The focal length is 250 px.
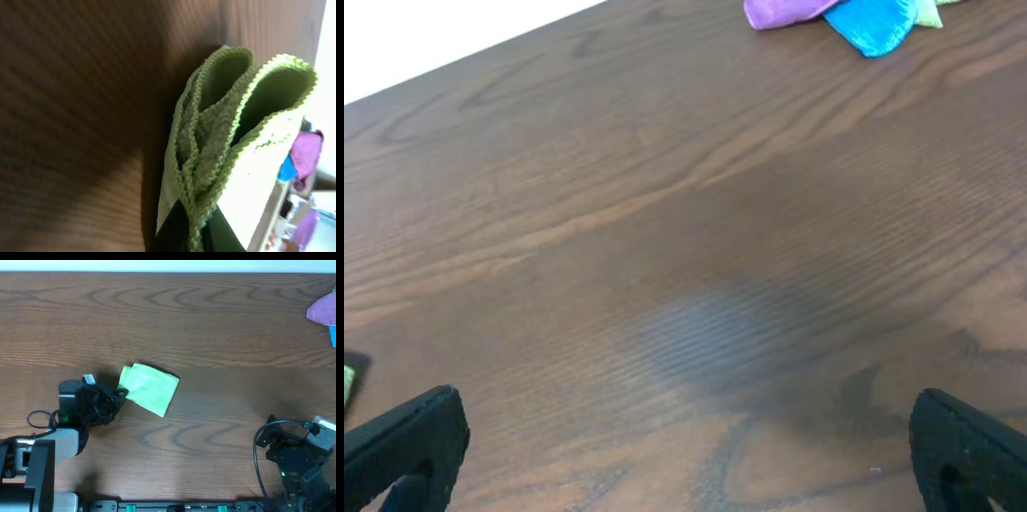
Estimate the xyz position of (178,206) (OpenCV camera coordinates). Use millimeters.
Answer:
(4, 27, 84)

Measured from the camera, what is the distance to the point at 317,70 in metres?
0.666

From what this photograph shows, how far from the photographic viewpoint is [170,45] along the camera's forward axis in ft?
0.361

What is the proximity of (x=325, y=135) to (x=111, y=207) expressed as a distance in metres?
1.110

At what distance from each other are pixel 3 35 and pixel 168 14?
0.204 ft

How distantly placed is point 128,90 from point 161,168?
56 mm

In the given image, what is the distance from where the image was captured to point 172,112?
0.129m

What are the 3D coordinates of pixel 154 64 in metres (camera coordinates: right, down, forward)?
(-0.005, -0.026, 0.106)

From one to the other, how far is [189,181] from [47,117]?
49mm

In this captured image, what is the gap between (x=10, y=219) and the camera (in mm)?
78

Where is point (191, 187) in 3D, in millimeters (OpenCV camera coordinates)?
(8, 21, 83)

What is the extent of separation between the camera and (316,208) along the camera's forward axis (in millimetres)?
1886

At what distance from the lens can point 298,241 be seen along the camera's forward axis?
1.674m

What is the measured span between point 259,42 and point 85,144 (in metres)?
0.172

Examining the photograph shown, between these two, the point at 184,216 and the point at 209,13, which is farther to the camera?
the point at 209,13

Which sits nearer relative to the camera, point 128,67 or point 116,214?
point 128,67

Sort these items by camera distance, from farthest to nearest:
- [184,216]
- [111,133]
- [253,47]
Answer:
[253,47] > [111,133] > [184,216]

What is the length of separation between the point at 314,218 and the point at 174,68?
82.22 inches

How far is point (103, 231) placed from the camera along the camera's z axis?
116 mm

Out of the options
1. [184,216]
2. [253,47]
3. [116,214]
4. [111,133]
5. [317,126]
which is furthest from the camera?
[317,126]

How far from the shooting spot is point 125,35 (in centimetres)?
8.8

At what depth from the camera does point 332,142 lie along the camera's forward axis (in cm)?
100.1

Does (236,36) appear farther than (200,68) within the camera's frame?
Yes
